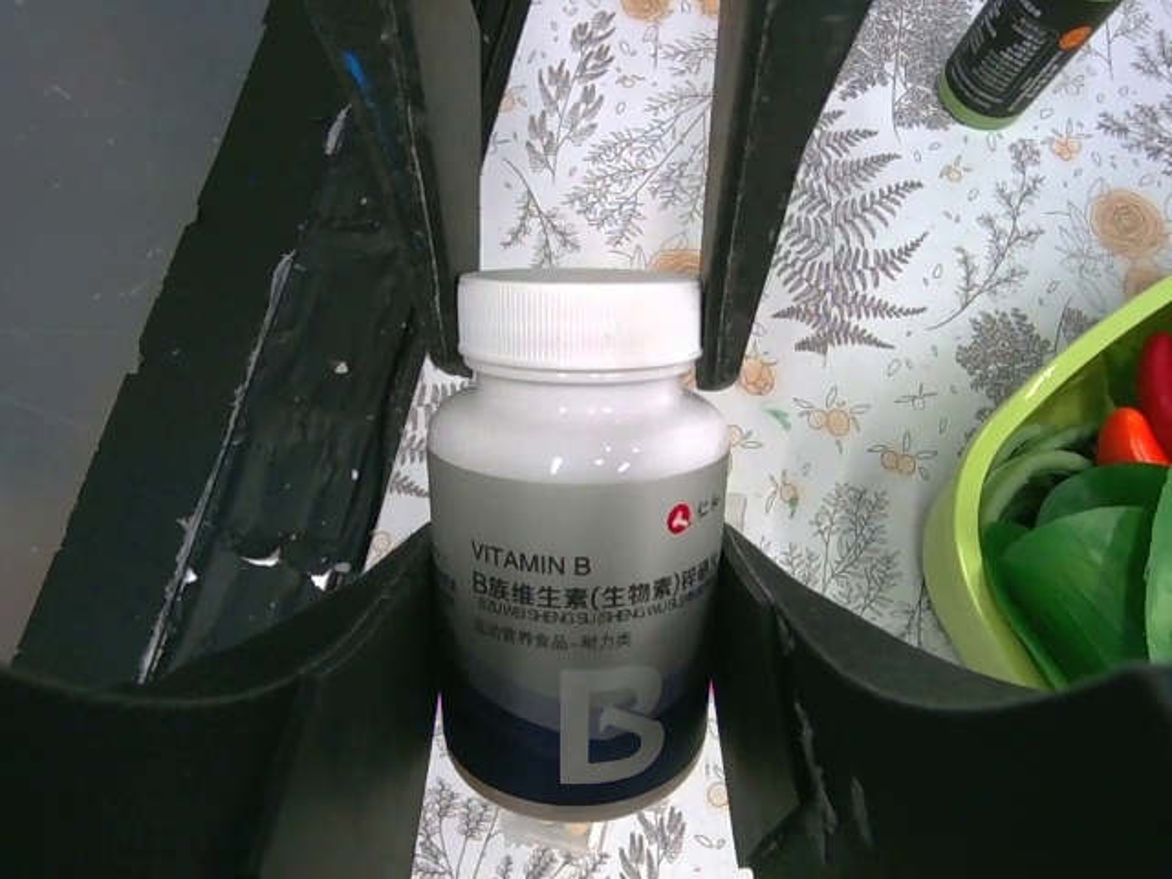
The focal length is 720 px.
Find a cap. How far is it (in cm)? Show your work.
Position in the image: (526, 319)
Edges: (458, 320), (700, 320)
Apparent size = 700 - 458 = 242 px
Actual size ~ 3.6 cm
Distance = focal length * actual size / apparent size = 720 * 3.6 / 242 = 10.7 cm
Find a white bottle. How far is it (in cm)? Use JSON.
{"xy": [579, 467], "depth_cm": 10.0}
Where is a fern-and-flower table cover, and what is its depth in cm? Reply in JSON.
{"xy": [949, 251], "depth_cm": 36.4}
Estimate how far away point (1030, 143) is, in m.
0.383
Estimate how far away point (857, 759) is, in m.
0.065
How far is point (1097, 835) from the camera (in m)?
0.040
